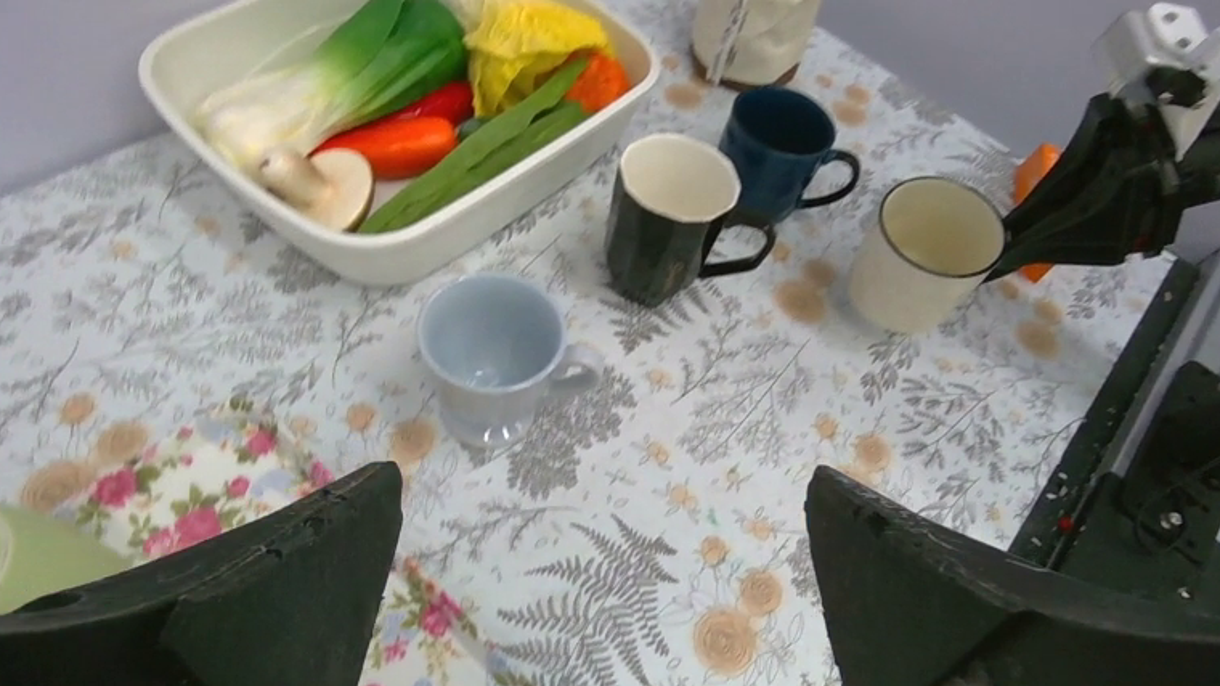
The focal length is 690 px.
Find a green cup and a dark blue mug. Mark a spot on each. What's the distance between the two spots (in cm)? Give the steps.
Green cup: at (7, 555), depth: about 29.1 cm
Dark blue mug: at (763, 119), depth: about 60.7 cm
Offset in the image plane: about 50.0 cm
Depth offset = 60.7 - 29.1 = 31.6 cm
Total distance = sqrt(offset in the image plane^2 + depth offset^2) = sqrt(50.0^2 + 31.6^2) = 59.1 cm
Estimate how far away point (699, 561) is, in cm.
45.0
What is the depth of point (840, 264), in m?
0.613
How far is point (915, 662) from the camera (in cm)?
9.5
